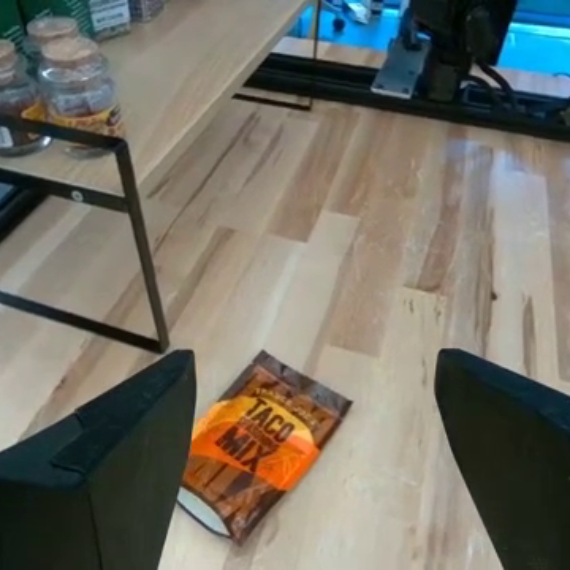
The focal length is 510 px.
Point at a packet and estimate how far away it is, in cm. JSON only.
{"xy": [263, 433], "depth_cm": 34.1}
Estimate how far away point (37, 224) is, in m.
0.504
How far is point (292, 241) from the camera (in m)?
0.490
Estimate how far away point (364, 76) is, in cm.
70.1
